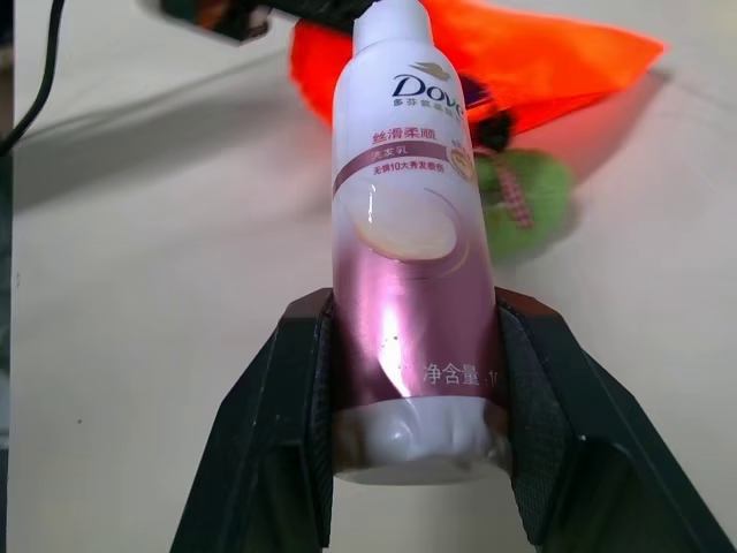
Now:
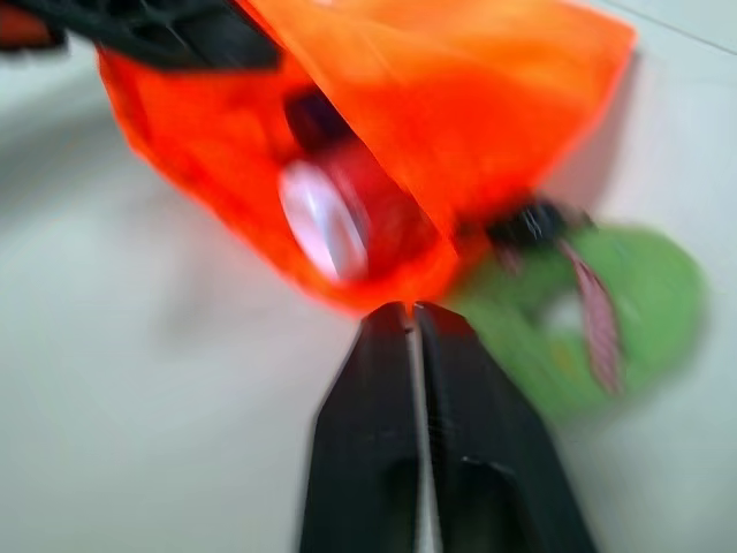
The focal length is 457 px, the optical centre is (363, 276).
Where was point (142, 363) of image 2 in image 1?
[248, 253]
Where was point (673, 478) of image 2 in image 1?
[603, 356]
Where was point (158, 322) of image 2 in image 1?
[261, 231]
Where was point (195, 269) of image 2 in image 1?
[289, 203]
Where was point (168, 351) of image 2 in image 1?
[267, 248]
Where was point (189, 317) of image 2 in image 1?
[283, 231]
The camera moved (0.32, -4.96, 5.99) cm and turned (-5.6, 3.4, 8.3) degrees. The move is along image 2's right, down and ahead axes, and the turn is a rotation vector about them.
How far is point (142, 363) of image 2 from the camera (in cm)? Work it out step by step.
Match in image 1: (248, 253)
Lens distortion: small
With the camera's turn undone = (248, 253) rotated by (5.6, -3.4, -8.3) degrees = (212, 227)
Disparity in y = 227 - 363 = -136 px
Pixels from centre = 227 - 276 = -49 px
Depth = (focal length × move down - pixels from centre × move ahead) / disparity = (457 × (-4.96) - (-49) × 5.99) / (-136) = (-2266.72 - (-293.51)) / (-136) = -1973.21 / (-136) = 14.5 cm
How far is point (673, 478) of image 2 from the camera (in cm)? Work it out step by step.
Match in image 1: (603, 356)
Lens distortion: small
With the camera's turn undone = (603, 356) rotated by (5.6, -3.4, -8.3) degrees = (573, 277)
Disparity in y = 277 - 478 = -201 px
Pixels from centre = 277 - 276 = 1 px
Depth = (focal length × move down - pixels from centre × move ahead) / disparity = (457 × (-4.96) - 1 × 5.99) / (-201) = (-2266.72 - 5.99) / (-201) = -2272.71 / (-201) = 11.3 cm
